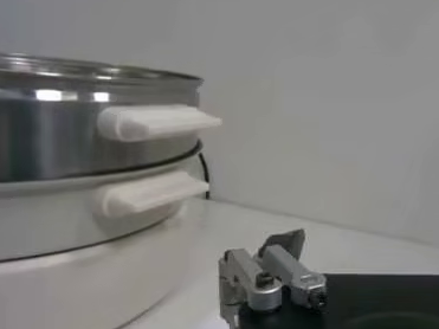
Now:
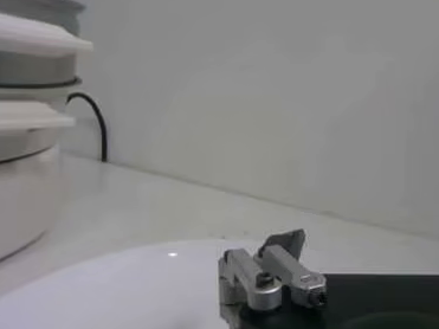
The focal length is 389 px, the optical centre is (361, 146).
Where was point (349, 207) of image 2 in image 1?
[434, 234]
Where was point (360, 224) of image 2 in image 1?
out of view
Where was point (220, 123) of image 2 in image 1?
[307, 160]
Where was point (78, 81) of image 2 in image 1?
[200, 144]
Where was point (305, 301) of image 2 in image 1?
on the gripper
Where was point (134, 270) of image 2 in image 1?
hidden
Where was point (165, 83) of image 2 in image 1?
[256, 126]
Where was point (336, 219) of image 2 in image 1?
[422, 246]
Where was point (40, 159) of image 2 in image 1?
[177, 216]
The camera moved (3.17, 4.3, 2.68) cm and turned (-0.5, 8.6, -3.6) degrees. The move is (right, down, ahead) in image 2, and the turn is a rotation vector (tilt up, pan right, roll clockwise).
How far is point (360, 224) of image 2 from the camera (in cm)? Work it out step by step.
Same point in image 1: out of view, so can't triangulate
Depth by eye ≈ 59.0 cm
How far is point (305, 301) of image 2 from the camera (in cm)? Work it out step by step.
Same point in image 1: it moves with the camera, so can't triangulate
Depth by eye ≈ 14.4 cm
